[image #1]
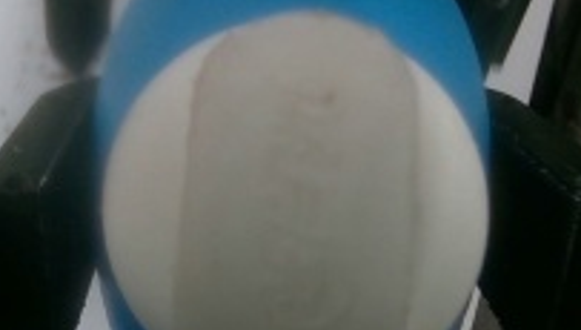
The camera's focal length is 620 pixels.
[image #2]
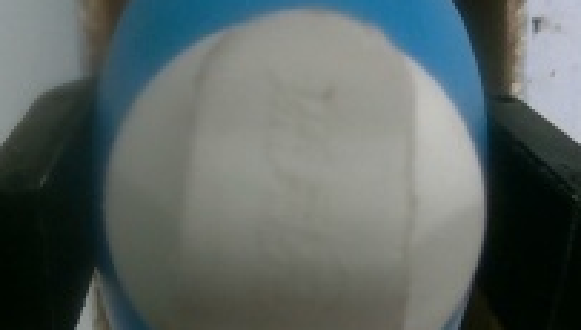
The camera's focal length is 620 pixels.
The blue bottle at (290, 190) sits 70 mm from the camera.
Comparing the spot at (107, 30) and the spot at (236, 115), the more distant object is the spot at (107, 30).
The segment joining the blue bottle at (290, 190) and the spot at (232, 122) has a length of 10 mm.
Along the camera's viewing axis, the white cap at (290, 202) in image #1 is 70 mm out.
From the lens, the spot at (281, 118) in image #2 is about 70 mm away.
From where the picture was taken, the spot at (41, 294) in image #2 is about 75 mm away.
